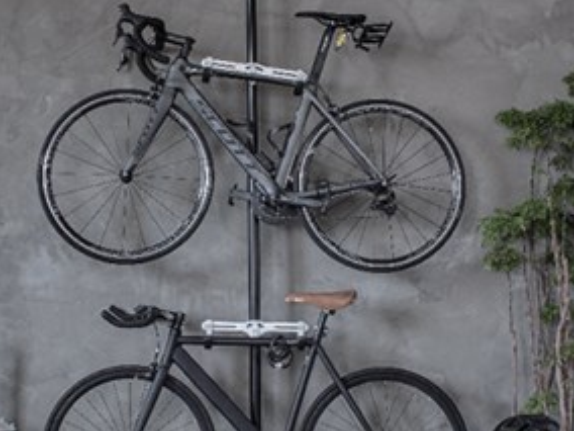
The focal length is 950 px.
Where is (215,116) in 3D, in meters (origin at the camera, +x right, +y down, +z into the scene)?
(-0.30, -0.42, 4.02)

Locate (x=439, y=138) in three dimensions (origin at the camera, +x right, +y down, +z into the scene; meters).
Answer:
(0.66, -0.33, 4.20)

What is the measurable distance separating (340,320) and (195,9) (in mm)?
1565

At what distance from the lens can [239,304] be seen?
14.1 ft

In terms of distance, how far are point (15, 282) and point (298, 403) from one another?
139 cm

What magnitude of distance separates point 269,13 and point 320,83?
0.40 m

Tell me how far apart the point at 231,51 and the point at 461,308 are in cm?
157

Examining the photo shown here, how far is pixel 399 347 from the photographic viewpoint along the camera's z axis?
171 inches

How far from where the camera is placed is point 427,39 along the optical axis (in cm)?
442

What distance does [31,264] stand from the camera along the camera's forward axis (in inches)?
168

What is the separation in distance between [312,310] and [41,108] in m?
1.54

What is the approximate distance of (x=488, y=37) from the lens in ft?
14.6

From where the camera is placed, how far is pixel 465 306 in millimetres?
4367

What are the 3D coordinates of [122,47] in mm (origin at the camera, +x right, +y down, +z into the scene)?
(-731, -742, 4209)

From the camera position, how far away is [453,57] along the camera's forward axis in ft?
14.5

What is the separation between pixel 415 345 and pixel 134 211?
142 cm

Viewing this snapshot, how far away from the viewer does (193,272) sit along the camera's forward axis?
4.30m

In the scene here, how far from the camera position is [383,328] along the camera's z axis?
4334 millimetres
